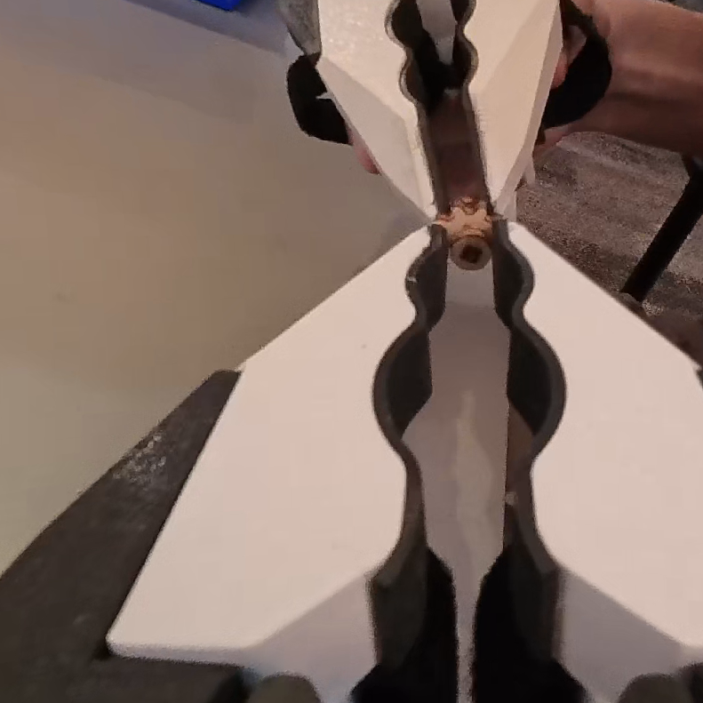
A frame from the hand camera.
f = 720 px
<question>How much distance separates the camera from pixel (x=290, y=418) (inches)? Leave out the unit.</question>
<answer>3.6</answer>
<question>How much distance separates the camera from pixel (x=346, y=358) (inches)? Leave out the unit.</question>
<answer>4.0</answer>
<question>How much distance separates the camera from the small wooden gear at (x=470, y=227) (inches)? Leave out the unit.</question>
<answer>5.7</answer>
